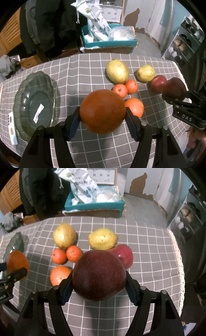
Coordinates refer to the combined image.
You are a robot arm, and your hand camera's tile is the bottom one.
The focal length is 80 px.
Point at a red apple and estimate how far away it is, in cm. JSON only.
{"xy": [123, 255], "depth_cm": 16.2}
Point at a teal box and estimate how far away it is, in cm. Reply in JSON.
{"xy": [95, 205], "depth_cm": 38.1}
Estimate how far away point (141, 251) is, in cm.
23.6
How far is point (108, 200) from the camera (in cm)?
39.9
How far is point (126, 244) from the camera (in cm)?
24.7
